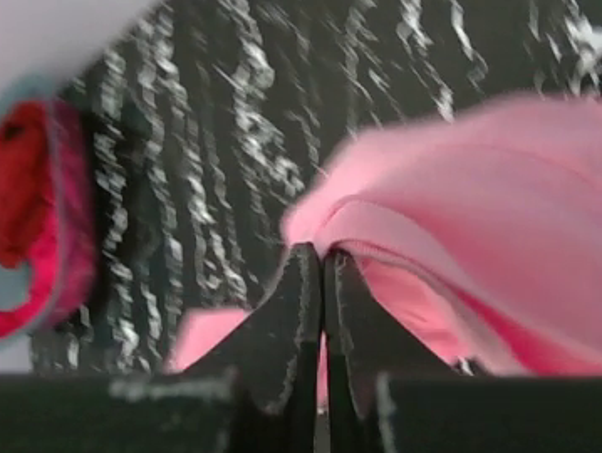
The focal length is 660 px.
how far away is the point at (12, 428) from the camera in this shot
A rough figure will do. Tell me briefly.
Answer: Roughly 34 mm from the viewpoint.
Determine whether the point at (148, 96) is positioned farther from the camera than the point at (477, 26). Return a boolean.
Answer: True
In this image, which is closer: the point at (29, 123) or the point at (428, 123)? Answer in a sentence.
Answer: Pretty sure it's the point at (428, 123).
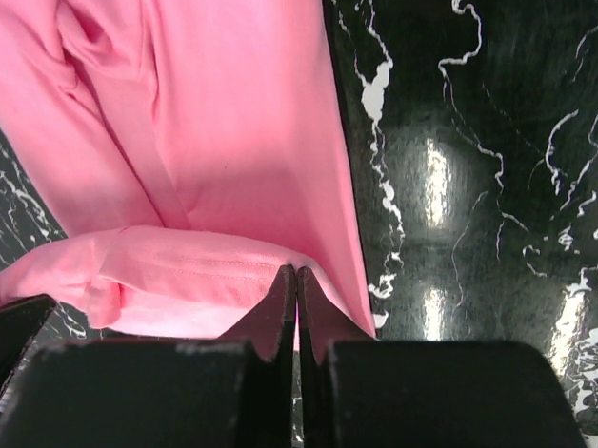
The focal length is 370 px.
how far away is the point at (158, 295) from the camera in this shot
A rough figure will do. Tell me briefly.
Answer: Roughly 194 mm from the viewpoint.
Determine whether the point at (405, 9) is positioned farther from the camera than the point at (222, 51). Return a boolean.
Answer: False
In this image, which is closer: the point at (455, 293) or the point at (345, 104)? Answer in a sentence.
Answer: Pretty sure it's the point at (345, 104).
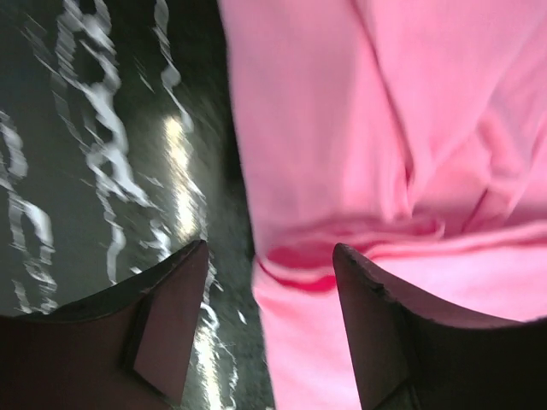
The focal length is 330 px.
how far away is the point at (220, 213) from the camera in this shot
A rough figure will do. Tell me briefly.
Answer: Roughly 188 mm from the viewpoint.
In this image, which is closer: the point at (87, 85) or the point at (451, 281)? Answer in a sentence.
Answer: Pretty sure it's the point at (87, 85).
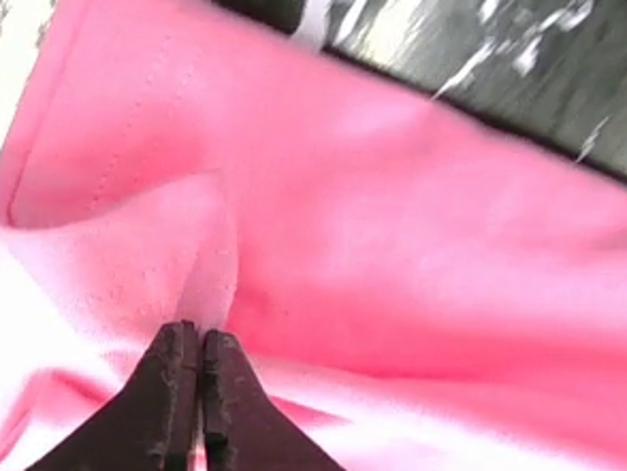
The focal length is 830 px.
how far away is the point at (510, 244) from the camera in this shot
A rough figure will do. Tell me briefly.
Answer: Roughly 191 mm from the viewpoint.
